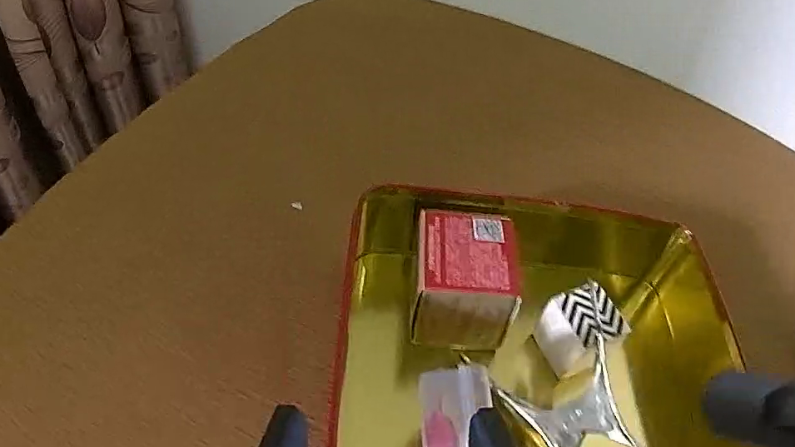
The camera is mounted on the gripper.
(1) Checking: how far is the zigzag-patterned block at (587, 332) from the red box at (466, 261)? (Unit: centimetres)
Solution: Approximately 6.3 cm.
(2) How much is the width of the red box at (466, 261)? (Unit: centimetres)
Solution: I'd put it at 4.2 cm.
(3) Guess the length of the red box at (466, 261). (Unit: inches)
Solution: Roughly 2.5 in at its longest.
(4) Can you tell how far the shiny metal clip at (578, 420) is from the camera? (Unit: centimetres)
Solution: Close to 22.0 cm.
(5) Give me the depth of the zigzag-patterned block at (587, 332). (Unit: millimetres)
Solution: Close to 216 mm.
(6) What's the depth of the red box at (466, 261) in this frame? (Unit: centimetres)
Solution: Estimated at 21.4 cm.
